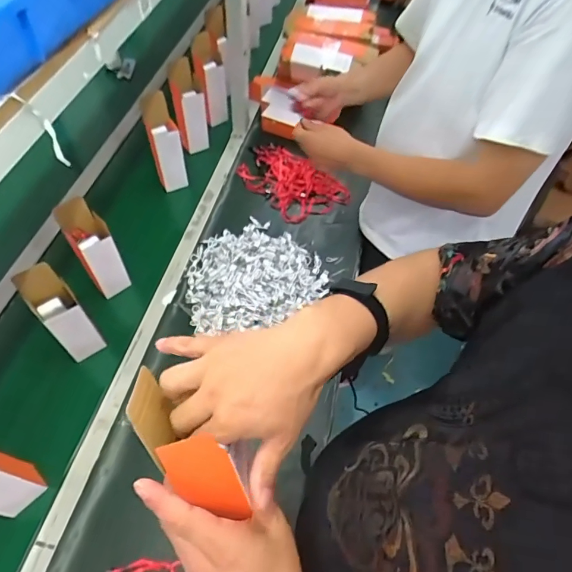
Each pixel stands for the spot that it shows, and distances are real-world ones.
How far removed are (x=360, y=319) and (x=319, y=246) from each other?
2.208 ft

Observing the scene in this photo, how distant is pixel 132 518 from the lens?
73.4 cm

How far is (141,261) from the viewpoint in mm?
1098

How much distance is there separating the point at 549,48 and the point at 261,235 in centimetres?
65.8

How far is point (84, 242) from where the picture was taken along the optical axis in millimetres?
820

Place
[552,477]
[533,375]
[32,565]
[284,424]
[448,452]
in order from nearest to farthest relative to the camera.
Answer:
[552,477]
[533,375]
[448,452]
[284,424]
[32,565]

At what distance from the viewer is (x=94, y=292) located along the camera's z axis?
3.128 feet

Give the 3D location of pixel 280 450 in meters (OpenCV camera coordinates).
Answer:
(-0.005, 0.134, 0.338)

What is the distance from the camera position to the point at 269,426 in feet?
1.079

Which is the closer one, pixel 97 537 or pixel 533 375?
pixel 533 375

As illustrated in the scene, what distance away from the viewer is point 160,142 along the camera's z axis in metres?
1.046

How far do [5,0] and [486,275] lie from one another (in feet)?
1.731

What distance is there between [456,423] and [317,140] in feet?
1.924

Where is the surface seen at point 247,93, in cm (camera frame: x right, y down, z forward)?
(-11.4, -57.3, 123.1)

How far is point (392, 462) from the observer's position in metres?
0.357

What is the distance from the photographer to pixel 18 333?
0.948m

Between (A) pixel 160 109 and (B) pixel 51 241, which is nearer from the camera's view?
(B) pixel 51 241

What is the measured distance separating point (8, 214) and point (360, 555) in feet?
3.761

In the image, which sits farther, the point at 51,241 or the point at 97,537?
the point at 51,241

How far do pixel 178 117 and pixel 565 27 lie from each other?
94.7cm

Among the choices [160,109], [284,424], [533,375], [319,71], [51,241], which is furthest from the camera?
[319,71]

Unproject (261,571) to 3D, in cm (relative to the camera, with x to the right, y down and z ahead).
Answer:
(-1.9, 22.3, 32.4)

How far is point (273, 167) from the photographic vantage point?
1.177 meters
